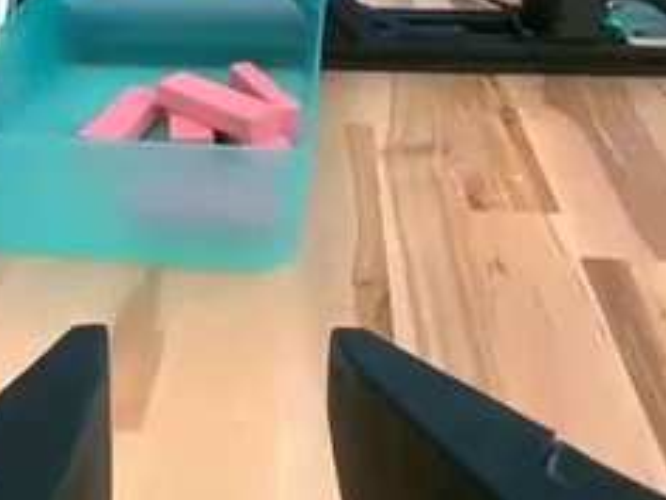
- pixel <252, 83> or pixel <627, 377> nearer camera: Pixel <627, 377>.
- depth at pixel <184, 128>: 50 centimetres.
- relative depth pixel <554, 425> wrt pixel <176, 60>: -25 centimetres.
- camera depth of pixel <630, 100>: 61 centimetres.
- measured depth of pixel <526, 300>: 42 centimetres.
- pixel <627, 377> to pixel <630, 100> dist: 28 centimetres.
